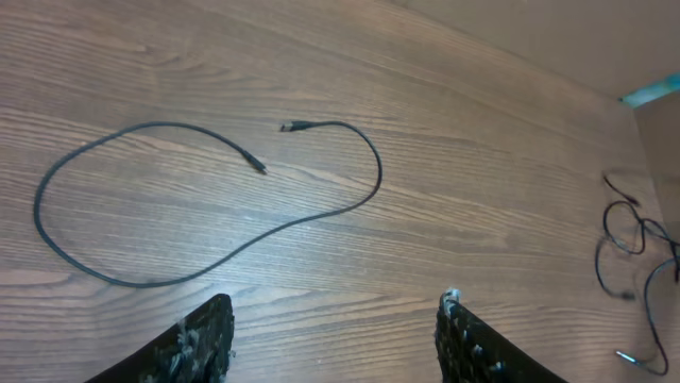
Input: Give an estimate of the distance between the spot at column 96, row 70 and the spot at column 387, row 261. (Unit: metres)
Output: around 0.437 metres
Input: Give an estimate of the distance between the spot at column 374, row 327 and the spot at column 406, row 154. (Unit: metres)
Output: around 0.268 metres
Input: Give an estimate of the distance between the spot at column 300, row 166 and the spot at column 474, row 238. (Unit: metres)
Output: around 0.312 metres
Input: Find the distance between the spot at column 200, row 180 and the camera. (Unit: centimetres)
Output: around 41.6 centimetres
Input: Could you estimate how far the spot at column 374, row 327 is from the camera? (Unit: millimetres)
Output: around 454 millimetres
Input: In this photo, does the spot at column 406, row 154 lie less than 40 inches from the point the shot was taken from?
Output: yes
